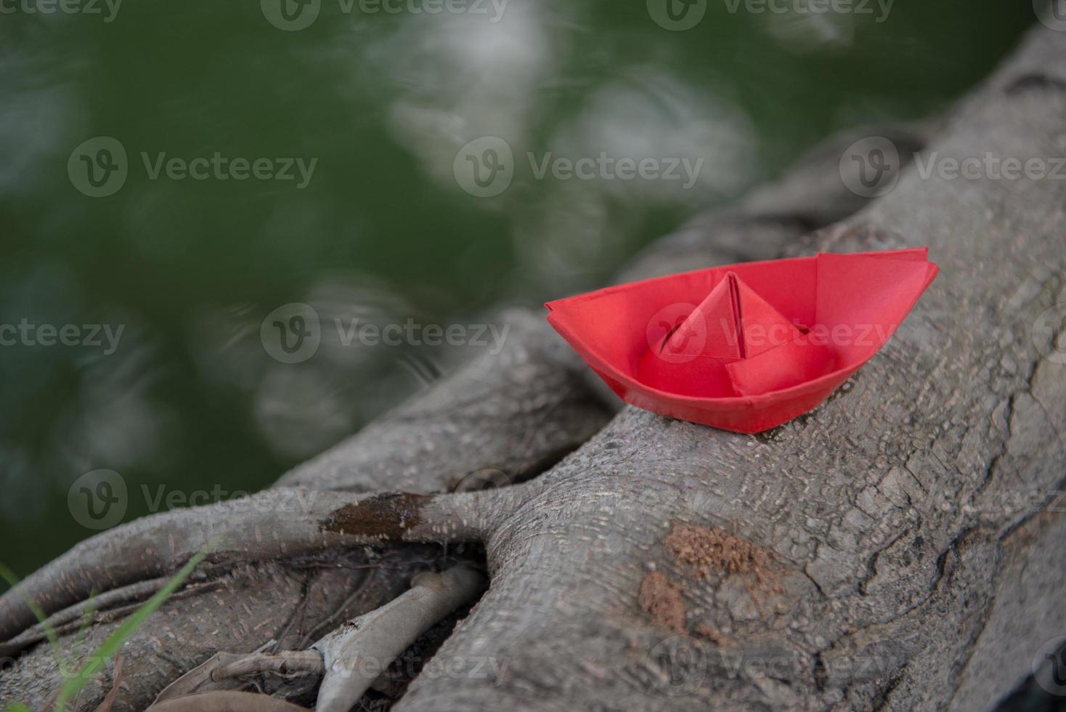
- If I'm looking through this camera, how far away is the red paper boat @ [743, 335]?
- 14.3 inches.
- If I'm looking through this camera, how far away is the surface at [304, 543]?
- 16.3 inches.
- If I'm looking through this camera, how far away is the surface at [787, 471]?
- 15.1 inches.
- If I'm looking through this camera, how far away is the surface at [863, 410]?
- 15.9 inches.
- If I'm looking through this camera, how far away is the surface at [437, 418]?
- 20.5 inches.
- I want to know how far the red paper boat @ [743, 335] is from the surface at [437, 418].
- 7.9 inches.
- How far is the surface at [787, 471] to the surface at [863, 410]?
- 1.8 inches.
